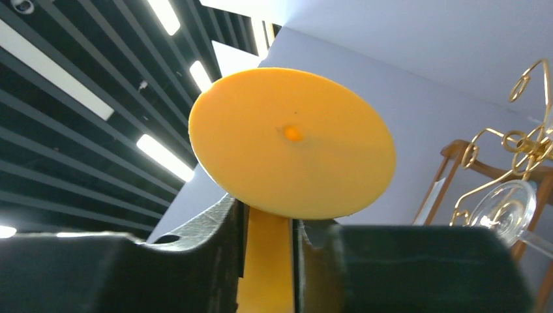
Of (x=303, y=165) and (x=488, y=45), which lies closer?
(x=303, y=165)

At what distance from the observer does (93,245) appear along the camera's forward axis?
0.108 ft

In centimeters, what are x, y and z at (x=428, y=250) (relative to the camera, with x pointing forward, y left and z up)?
(3.2, -1.7, -1.1)

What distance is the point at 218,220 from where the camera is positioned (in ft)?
0.30

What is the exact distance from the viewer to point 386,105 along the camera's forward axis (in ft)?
2.58

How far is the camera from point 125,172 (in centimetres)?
240.5

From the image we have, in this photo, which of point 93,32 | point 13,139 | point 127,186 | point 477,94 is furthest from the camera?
point 127,186

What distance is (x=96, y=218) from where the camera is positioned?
2311mm

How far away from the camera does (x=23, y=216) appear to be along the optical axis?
1.78 m

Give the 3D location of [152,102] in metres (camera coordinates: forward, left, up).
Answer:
(2.283, 1.042, 0.431)

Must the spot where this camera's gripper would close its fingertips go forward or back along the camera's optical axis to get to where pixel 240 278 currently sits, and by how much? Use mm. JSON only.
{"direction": "back", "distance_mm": 30}

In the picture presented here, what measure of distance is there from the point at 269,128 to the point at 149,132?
8.284 ft

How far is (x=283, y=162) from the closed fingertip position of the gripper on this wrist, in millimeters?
56

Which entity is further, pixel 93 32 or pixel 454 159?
pixel 93 32

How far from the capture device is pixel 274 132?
0.332 feet

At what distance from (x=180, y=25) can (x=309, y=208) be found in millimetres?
2467

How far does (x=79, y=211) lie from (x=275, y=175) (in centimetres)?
258.7

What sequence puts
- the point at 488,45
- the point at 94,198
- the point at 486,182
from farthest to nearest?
1. the point at 94,198
2. the point at 486,182
3. the point at 488,45

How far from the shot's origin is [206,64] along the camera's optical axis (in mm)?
2609

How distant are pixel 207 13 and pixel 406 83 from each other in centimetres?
208.7

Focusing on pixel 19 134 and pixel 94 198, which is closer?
pixel 19 134

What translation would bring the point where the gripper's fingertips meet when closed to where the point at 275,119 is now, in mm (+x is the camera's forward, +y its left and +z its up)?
(-45, -3, 32)

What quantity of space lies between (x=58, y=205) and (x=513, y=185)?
2466mm

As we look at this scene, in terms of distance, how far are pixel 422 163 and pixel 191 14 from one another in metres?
2.16

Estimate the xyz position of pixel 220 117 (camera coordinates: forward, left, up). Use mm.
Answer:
(101, 22, 14)

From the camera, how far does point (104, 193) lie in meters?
2.30

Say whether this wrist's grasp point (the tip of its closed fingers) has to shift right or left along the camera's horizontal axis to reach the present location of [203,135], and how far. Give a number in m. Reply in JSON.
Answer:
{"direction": "left", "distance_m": 0.021}
